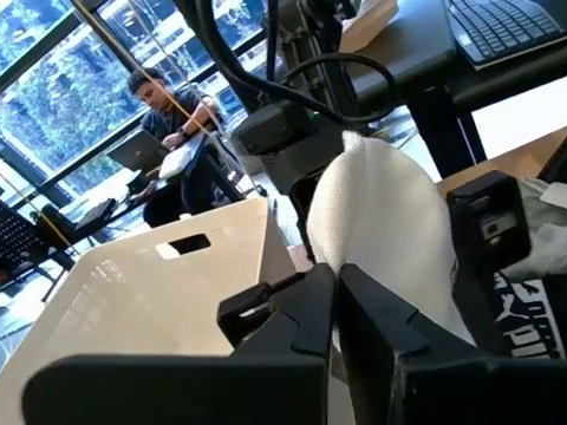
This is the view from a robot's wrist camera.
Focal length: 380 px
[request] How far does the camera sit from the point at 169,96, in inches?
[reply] About 91.9 in.
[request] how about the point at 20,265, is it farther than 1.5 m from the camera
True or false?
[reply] True
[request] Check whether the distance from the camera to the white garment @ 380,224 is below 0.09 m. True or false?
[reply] False
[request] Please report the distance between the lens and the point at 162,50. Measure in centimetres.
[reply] The point at 162,50 sits about 296.2 cm away.
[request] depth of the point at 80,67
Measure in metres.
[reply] Approximately 3.047 m.
